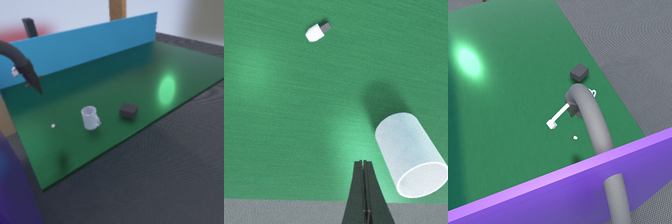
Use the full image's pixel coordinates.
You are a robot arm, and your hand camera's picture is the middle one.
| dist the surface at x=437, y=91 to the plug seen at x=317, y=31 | 21.4 centimeters |
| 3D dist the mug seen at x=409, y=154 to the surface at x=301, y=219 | 196.0 centimeters |
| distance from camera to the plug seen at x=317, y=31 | 30.1 centimeters |
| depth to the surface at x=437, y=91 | 40.0 centimeters |
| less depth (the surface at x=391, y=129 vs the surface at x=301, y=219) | the surface at x=391, y=129 |
